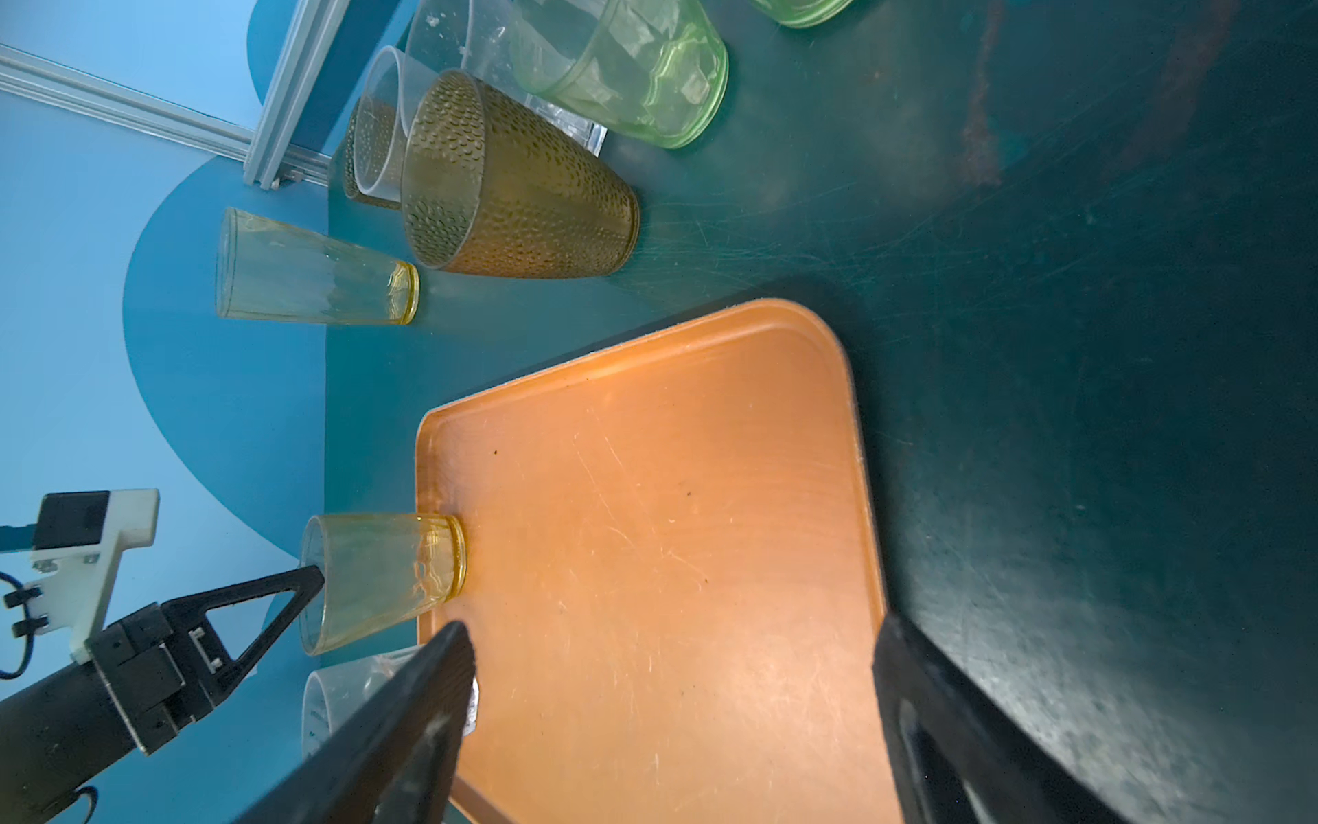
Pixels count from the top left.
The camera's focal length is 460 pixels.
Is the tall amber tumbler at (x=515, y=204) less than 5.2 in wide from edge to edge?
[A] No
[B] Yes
[B]
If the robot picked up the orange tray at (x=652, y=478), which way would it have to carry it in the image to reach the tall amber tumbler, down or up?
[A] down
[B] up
[B]
